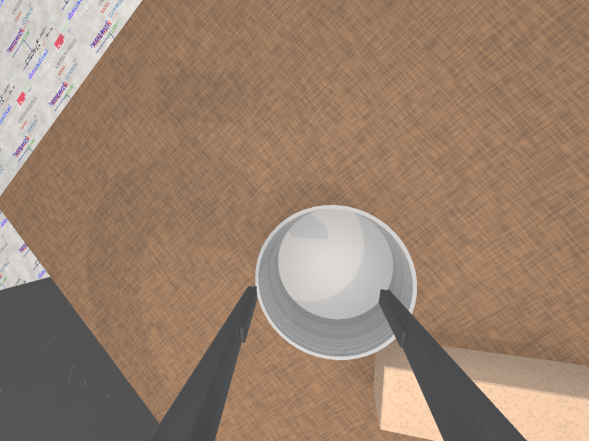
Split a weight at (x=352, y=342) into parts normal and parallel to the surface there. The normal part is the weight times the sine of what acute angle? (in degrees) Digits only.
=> 1
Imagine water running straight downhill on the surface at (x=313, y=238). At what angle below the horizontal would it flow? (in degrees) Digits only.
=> 0
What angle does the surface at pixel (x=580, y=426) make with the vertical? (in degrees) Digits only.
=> 90
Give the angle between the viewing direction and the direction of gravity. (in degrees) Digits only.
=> 12
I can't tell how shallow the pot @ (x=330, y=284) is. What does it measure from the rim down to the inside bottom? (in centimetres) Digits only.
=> 4.4
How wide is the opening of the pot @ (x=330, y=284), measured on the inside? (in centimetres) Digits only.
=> 9.6
